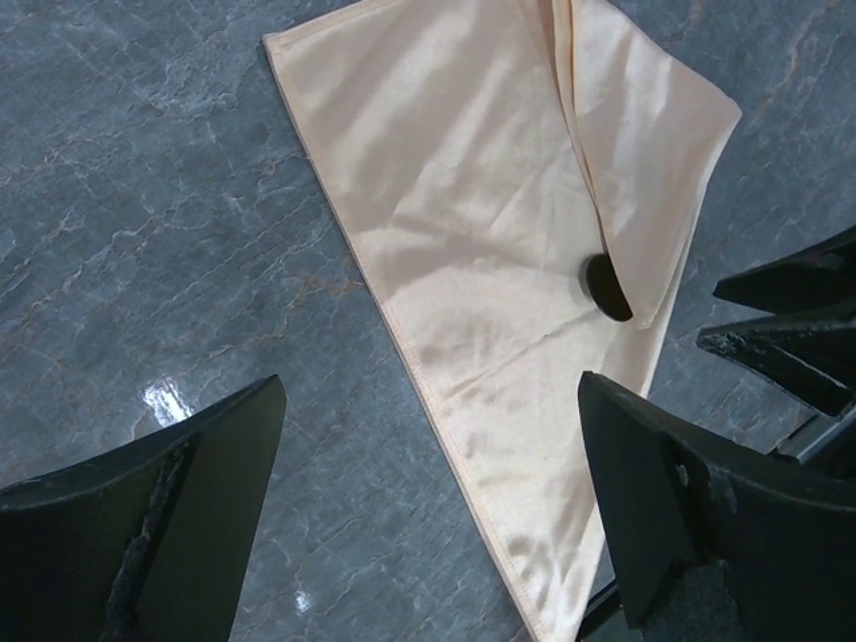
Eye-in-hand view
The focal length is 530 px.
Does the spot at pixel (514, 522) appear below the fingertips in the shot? Yes.
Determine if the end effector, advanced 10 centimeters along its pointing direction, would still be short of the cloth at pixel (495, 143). Yes.
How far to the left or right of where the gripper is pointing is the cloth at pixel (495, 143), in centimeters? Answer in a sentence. Measured sideways from the fingers, the position of the cloth at pixel (495, 143) is 4.3 centimeters right.
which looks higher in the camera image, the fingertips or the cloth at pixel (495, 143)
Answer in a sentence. The cloth at pixel (495, 143) is higher in the camera image.
